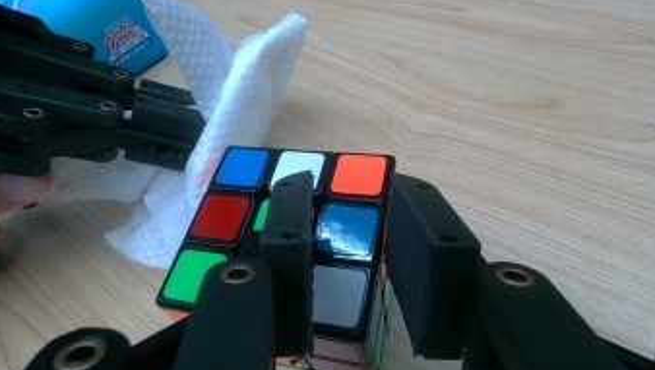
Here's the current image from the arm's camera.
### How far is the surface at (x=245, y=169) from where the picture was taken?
11.5 cm

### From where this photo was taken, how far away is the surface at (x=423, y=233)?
7.7 cm

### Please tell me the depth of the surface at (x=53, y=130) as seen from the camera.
12.3 cm

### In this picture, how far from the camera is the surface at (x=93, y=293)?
17.6 cm

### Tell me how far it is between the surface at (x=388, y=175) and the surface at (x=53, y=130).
10.1 cm

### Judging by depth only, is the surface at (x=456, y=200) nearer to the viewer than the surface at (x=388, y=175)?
no

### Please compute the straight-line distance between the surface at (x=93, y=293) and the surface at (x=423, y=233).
16.0 cm

